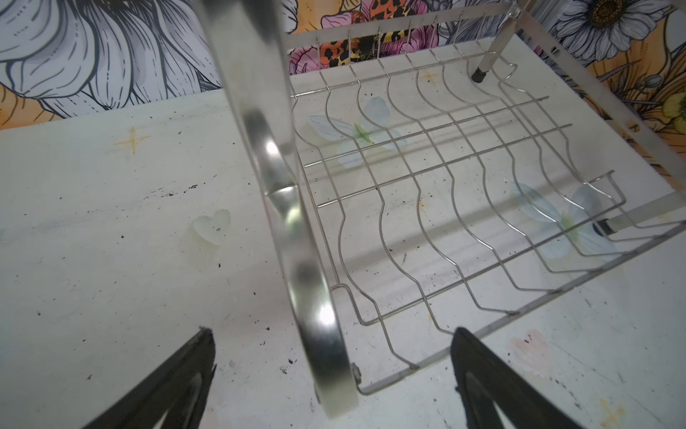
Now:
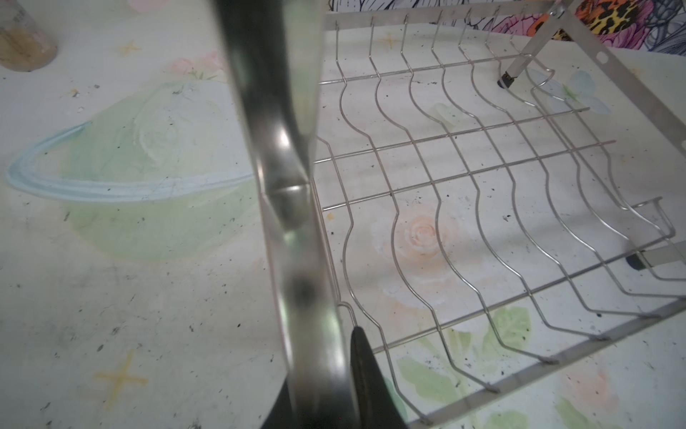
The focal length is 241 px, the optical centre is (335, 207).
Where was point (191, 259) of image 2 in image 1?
out of view
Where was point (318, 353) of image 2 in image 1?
moved
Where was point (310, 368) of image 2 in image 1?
moved
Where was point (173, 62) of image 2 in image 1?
out of view
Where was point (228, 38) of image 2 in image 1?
moved
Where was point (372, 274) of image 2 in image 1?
moved
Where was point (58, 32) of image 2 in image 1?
out of view
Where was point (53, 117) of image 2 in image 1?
out of view
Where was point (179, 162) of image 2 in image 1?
out of view
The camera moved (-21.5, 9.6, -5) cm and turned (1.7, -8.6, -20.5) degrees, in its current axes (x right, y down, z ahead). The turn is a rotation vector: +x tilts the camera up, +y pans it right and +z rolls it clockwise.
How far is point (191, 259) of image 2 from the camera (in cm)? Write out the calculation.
Same point in image 1: out of view, so can't triangulate
Depth by eye ≈ 19.3 cm
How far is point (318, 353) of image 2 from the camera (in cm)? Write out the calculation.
Same point in image 1: it moved, so can't triangulate
Depth by eye ≈ 4.8 cm
